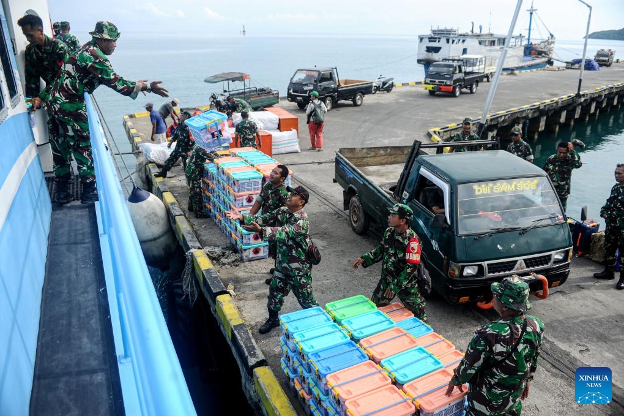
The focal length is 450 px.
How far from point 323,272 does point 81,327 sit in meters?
4.67

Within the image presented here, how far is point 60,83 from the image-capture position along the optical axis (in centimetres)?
497

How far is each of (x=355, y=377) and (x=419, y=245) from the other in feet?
5.92

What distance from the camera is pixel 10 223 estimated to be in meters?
2.85

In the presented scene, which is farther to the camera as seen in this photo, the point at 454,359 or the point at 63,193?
the point at 63,193

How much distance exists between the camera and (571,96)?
26.5 metres

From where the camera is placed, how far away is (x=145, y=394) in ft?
3.39

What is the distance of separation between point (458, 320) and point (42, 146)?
20.1 ft

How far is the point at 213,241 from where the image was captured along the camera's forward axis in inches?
344

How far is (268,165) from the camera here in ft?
27.6

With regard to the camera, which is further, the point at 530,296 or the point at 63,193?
the point at 530,296

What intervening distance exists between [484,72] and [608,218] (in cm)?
2898

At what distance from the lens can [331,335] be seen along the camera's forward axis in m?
4.39

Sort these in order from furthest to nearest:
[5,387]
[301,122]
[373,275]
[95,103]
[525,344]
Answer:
[301,122] > [373,275] > [95,103] > [525,344] > [5,387]

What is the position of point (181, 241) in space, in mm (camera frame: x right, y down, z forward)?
(-2612, 661, 8953)

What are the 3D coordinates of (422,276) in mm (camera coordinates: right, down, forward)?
(1282, 796, 5199)

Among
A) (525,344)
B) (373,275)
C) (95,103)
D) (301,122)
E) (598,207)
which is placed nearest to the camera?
(525,344)

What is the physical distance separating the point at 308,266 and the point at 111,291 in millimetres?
2909

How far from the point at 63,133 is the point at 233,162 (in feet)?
12.0

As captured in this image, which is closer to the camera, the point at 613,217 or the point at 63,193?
the point at 63,193

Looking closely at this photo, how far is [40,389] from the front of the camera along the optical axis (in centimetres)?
278

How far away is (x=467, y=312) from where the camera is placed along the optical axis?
6520mm

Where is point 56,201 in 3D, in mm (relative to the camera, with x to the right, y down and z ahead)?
(-3057, -81, 5359)
